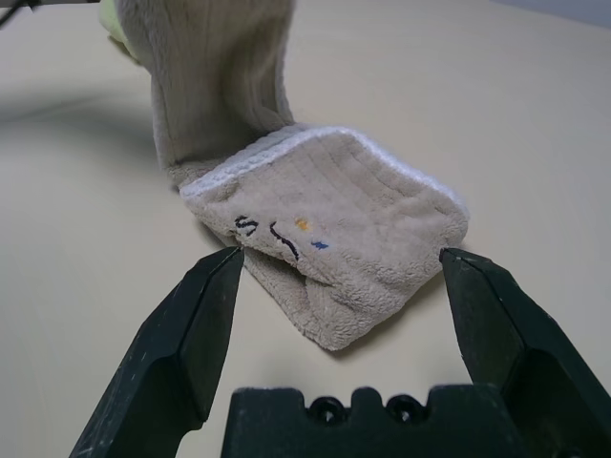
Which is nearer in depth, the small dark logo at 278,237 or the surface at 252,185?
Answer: The small dark logo at 278,237
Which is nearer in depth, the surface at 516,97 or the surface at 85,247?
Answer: The surface at 85,247
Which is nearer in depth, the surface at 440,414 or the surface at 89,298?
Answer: The surface at 440,414
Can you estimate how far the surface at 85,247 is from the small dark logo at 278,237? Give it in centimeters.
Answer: 11.2cm
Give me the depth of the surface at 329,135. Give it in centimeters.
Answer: 24.0cm
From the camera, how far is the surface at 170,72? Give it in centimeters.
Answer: 21.0cm
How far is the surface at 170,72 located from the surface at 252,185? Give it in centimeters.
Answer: 7.9cm
